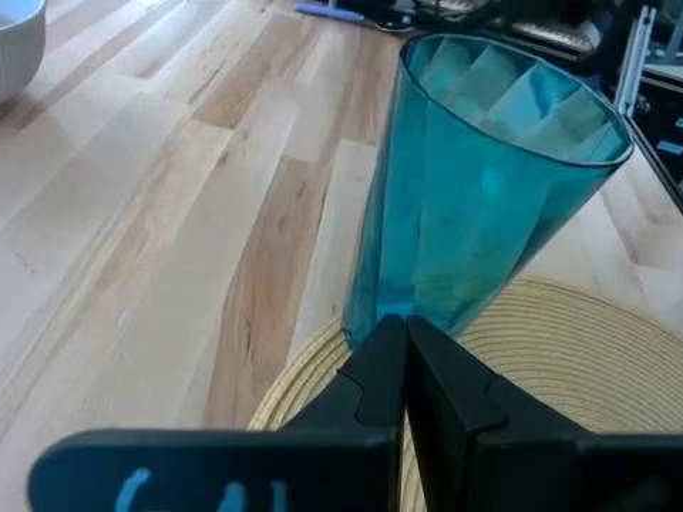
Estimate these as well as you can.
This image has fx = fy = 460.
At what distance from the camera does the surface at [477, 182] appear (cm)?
Roughly 14.7cm

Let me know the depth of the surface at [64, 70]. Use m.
Roughly 0.419m

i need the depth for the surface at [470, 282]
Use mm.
Roughly 181mm

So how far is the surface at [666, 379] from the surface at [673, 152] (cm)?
Roughly 64.4cm

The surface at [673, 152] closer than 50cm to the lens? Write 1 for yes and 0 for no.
0

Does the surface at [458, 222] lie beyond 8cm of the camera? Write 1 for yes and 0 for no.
1

